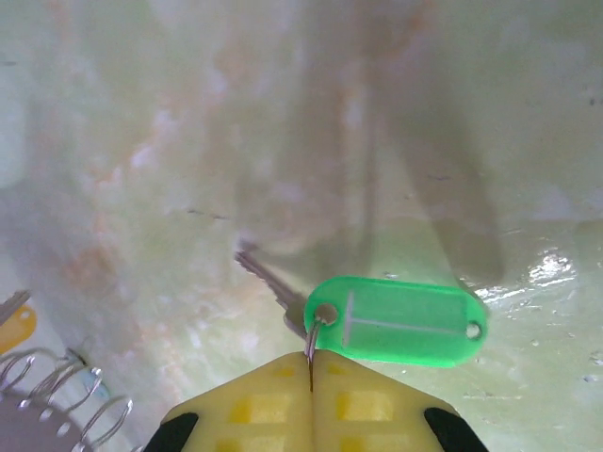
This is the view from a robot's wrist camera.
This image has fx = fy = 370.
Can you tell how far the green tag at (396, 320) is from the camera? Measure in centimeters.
Its depth is about 10.4 cm.
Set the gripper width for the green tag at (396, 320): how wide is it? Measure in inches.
Best guess: 0.9 in.
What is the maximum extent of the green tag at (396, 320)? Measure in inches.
Looks like 2.1 in.
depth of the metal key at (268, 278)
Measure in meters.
It's 0.137 m away.
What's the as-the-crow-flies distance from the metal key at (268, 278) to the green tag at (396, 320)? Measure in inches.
approx 2.0 in
